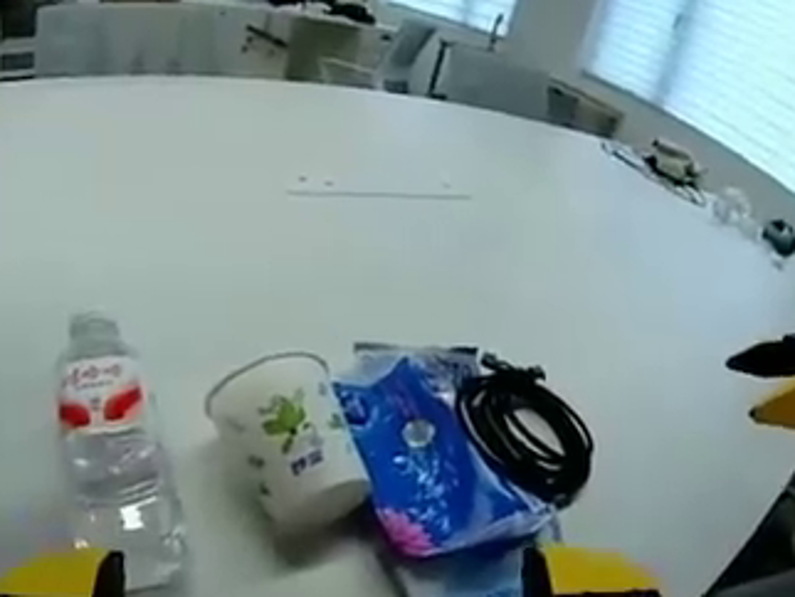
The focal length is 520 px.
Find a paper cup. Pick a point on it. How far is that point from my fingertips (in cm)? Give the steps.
Where the fingertips would meet: pixel (313, 527), depth ≈ 12.4 cm
Paper cup: pixel (287, 442), depth ≈ 24.4 cm
Ahead = object depth - fingertip depth = 24.4 - 12.4 = 12.0 cm
Right of the fingertips ≈ -1.5 cm
Down from the fingertips ≈ 0.5 cm
Total distance = √(ahead² + right² + down²) = √(12.0² + (-1.5)² + 0.5²) = 12.1 cm
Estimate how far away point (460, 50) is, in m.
1.598
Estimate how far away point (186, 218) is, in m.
0.503
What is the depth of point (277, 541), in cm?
25.7
